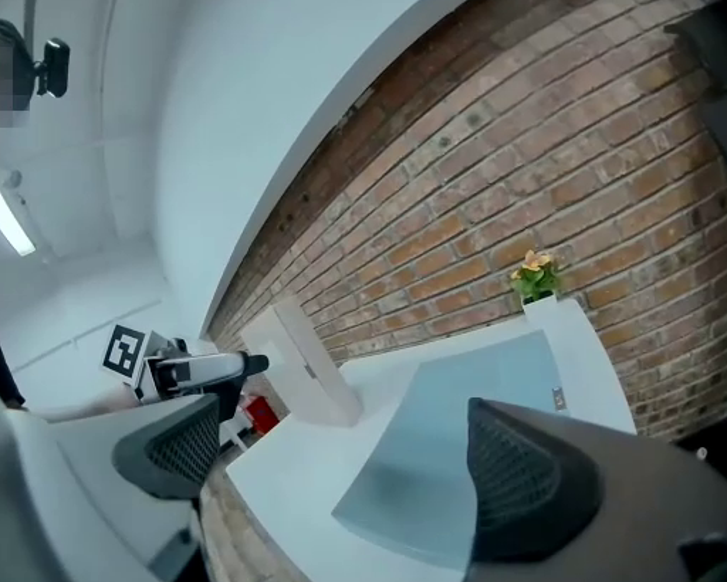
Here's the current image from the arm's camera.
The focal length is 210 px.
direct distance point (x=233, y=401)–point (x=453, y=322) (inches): 21.9
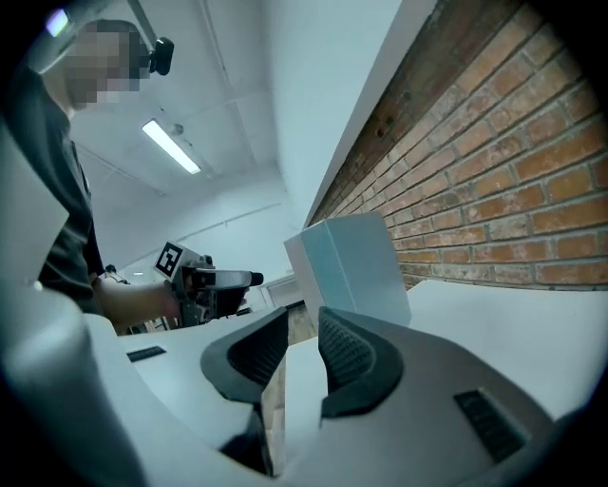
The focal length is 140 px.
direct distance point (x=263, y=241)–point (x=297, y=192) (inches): 54.7
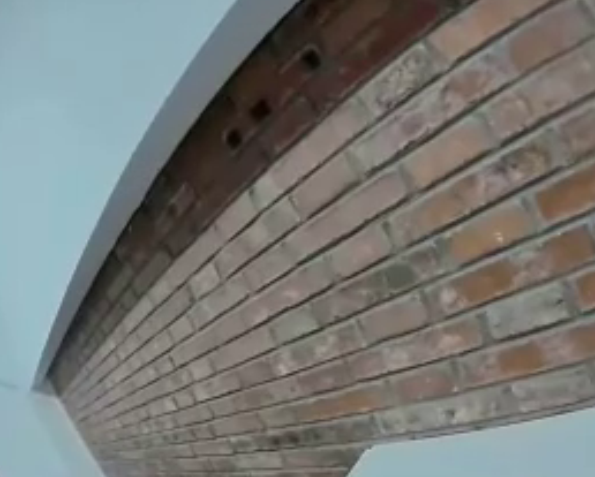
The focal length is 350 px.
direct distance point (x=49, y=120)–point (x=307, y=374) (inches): 33.7
